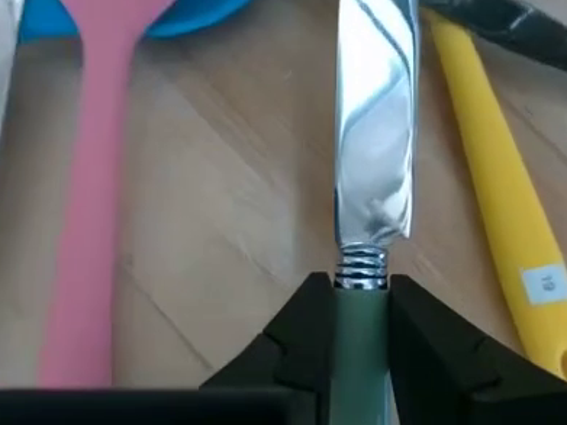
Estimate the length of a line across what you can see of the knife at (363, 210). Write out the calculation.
True size: about 1.6 cm
Opposite edges: (335, 210), (410, 212)
Apparent size = sqrt((410 - 335)^2 + (212 - 210)^2) = 75 px
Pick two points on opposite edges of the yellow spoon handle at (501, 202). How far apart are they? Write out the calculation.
True size: about 1.6 cm
Opposite edges: (482, 209), (534, 191)
Apparent size = sqrt((534 - 482)^2 + (209 - 191)^2) = 55 px
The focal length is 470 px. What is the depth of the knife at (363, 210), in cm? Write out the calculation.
Distance from the camera = focal length * true size / apparent size = 470 * 1.6 / 75 = 10.0 cm
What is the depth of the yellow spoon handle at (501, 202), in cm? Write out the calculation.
Distance from the camera = focal length * true size / apparent size = 470 * 1.6 / 55 = 13.7 cm
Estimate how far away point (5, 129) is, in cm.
12.5
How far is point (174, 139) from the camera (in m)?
0.13
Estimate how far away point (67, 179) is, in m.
0.12
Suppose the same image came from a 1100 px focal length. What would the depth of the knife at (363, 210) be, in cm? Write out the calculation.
Distance from the camera = focal length * true size / apparent size = 1100 * 1.6 / 75 = 23.5 cm
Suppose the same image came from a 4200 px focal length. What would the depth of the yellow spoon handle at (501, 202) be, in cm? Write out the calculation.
Distance from the camera = focal length * true size / apparent size = 4200 * 1.6 / 55 = 122.2 cm
